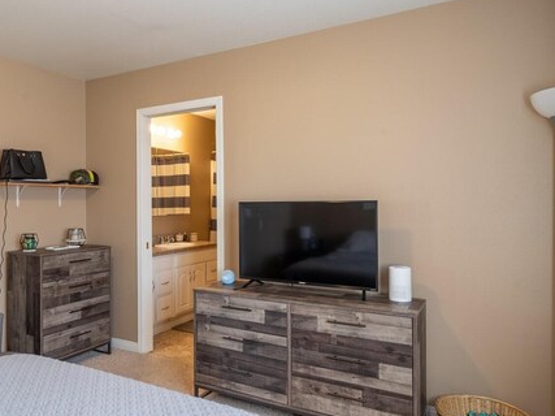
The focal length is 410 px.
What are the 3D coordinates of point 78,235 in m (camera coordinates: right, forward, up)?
(-1.90, 3.77, -0.27)

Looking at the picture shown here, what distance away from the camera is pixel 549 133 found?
2505 mm

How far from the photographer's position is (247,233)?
3.02 meters

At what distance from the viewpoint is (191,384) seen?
10.4 feet

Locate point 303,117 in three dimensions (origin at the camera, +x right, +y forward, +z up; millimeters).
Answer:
(183, 3110, 675)

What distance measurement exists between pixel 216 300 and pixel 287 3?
6.61 feet

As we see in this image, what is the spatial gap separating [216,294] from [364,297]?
0.98m

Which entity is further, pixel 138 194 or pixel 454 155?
pixel 138 194

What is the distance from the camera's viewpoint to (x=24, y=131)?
136 inches

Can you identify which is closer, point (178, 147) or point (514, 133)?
point (514, 133)

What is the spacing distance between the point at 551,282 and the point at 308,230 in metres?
1.38

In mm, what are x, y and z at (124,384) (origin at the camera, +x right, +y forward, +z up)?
(-615, 1609, -702)

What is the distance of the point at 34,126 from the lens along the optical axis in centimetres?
353

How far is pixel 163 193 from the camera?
16.2 feet

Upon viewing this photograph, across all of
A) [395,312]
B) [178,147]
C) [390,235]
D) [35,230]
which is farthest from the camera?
[178,147]

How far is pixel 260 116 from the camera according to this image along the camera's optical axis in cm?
325

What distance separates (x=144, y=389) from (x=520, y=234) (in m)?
2.22

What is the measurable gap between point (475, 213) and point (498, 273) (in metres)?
0.37

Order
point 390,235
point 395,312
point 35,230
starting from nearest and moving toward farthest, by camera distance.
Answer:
point 395,312 < point 390,235 < point 35,230

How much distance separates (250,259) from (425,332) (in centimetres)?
123

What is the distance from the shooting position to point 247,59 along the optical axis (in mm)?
3285

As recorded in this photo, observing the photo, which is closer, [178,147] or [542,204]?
[542,204]

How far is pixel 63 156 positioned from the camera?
150 inches
